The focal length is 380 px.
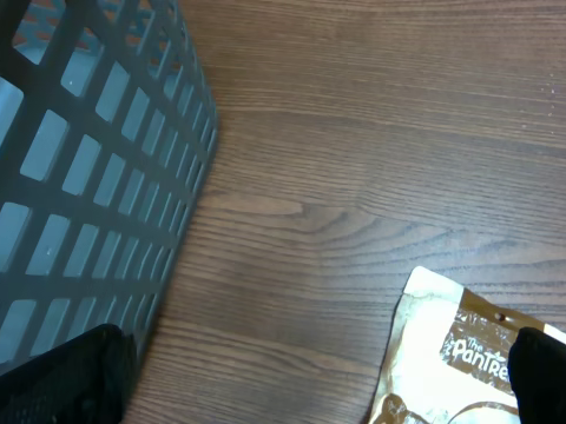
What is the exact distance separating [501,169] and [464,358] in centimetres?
16.8

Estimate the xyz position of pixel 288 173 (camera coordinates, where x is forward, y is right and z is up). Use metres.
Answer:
(0.359, 0.006, 0.036)

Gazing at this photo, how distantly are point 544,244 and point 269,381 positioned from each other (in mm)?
260

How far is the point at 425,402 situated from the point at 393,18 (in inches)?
14.02

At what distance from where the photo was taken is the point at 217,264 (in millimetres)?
349

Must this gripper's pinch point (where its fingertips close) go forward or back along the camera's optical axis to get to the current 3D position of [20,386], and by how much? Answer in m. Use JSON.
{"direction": "back", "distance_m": 0.028}

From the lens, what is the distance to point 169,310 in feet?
1.136

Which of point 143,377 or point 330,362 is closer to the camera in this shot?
point 330,362

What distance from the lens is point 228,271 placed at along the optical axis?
0.346 metres

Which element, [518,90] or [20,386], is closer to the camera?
[20,386]

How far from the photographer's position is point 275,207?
35.3 centimetres

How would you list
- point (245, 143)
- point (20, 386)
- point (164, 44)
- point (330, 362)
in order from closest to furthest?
1. point (20, 386)
2. point (164, 44)
3. point (330, 362)
4. point (245, 143)

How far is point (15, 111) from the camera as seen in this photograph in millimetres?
142

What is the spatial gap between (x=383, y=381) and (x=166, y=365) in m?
0.184

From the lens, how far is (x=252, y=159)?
36.7cm

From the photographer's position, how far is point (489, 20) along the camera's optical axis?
1.192 feet

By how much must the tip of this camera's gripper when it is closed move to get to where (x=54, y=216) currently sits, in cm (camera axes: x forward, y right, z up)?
(7.9, -10.5, 3.2)

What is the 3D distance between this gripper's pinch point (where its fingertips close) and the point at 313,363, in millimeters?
242

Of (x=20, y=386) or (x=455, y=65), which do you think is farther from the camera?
(x=455, y=65)

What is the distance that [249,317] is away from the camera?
1.097 ft

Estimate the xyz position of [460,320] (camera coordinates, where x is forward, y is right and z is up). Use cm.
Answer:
(30.7, 14.8, -9.1)

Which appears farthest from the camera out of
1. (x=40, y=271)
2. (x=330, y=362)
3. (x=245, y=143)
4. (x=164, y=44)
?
(x=245, y=143)

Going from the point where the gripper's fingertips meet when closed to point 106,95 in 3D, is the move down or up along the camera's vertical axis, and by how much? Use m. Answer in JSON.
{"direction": "up", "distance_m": 0.089}

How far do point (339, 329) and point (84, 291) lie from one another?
0.197 m

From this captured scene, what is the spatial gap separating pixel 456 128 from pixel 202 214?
25.0 centimetres

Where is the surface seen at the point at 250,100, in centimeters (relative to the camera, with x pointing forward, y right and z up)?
(38.2, -3.1, 11.0)

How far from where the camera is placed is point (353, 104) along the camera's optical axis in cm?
36.5
